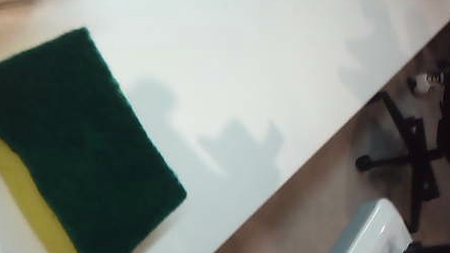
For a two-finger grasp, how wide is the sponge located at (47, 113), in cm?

6.9 centimetres.

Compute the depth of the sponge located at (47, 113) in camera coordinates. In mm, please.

206 millimetres.

